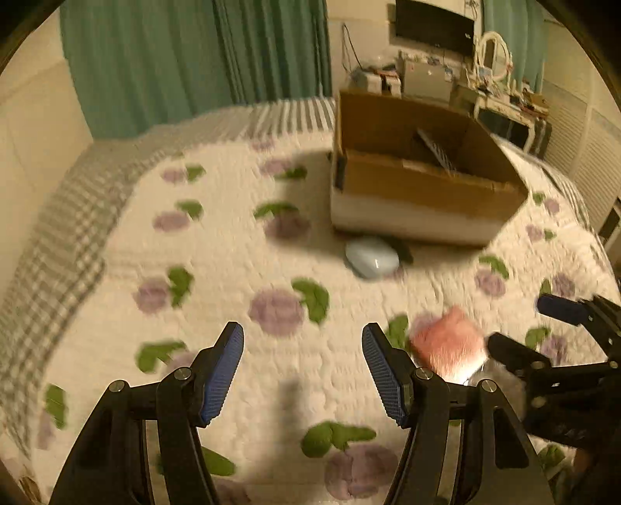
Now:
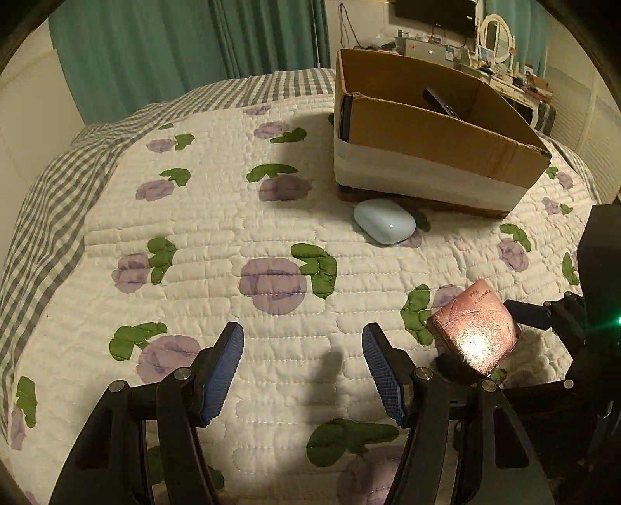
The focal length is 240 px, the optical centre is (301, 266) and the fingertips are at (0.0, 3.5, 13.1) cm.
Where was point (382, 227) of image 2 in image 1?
[369, 264]
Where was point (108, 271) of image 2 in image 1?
[130, 293]
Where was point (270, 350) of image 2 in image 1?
[274, 366]
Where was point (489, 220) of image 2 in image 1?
[470, 250]
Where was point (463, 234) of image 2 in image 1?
[443, 266]
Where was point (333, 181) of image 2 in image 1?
[330, 221]
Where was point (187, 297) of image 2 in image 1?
[204, 320]
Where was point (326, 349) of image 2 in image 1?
[319, 365]
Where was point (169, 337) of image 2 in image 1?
[189, 354]
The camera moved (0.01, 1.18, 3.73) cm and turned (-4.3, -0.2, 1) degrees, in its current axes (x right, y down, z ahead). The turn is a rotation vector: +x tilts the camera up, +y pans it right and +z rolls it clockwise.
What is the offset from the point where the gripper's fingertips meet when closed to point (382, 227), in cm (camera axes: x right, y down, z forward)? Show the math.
In image 1: (369, 264)
Lens distortion: too large to triangulate
Depth ~ 18.4 cm
Right of the camera ~ 6.6 cm
Down from the camera ~ -3.1 cm
Offset = (right, down, depth) - fingertips = (6.6, -3.1, 18.4) - (0.0, 3.5, 13.1) = (6.6, -6.6, 5.3) cm
Between the fingers? no
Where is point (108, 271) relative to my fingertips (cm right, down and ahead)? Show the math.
In image 1: (130, 293)
Lens distortion: too large to triangulate
Depth ~ 17.1 cm
Right of the camera ~ -18.1 cm
Down from the camera ~ 0.5 cm
Offset = (right, down, depth) - fingertips = (-18.1, 0.5, 17.1) - (0.0, 3.5, 13.1) = (-18.1, -3.0, 4.0) cm
Between the fingers? no
